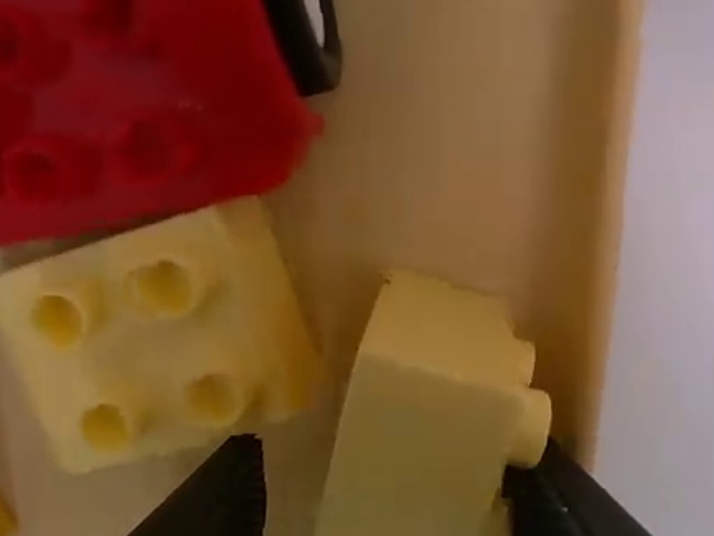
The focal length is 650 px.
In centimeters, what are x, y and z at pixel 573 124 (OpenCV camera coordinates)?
(3.1, -2.1, 9.0)

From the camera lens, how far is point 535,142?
0.092 meters

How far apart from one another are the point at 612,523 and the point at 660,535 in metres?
0.057

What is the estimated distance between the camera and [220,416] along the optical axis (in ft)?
0.299

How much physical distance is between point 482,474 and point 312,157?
0.170 feet

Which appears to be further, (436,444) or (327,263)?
(327,263)

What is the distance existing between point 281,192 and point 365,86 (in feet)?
0.069

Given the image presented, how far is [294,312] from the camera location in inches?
3.88

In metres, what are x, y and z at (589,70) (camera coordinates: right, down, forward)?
(0.033, -0.028, 0.088)

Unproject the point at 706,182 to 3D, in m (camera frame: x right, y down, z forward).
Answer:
(0.052, -0.013, 0.093)

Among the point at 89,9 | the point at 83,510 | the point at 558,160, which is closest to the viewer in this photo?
the point at 89,9

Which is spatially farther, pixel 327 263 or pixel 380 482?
pixel 327 263

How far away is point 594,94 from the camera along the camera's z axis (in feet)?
0.292

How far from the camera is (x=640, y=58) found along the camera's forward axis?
8.9cm

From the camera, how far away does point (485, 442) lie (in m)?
0.073

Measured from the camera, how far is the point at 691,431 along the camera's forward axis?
0.104 meters

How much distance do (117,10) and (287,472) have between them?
0.080 metres

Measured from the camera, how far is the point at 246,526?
86mm

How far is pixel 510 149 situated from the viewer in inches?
3.65

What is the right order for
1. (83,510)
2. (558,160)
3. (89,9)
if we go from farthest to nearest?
(83,510) → (558,160) → (89,9)

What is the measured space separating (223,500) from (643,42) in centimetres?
8.3

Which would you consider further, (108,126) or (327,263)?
(327,263)

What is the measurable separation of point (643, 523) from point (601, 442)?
0.017m
